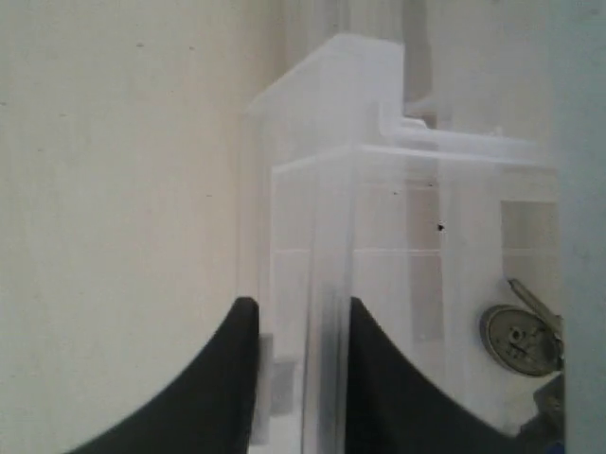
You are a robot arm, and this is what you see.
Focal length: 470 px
* **closest to lens, the surface at column 352, row 387 or the surface at column 234, row 24:** surface at column 352, row 387
* **the surface at column 387, row 410 observed depth (inches):** 3
* **distance from the surface at column 352, row 387 to the surface at column 228, row 25 (inches):** 11
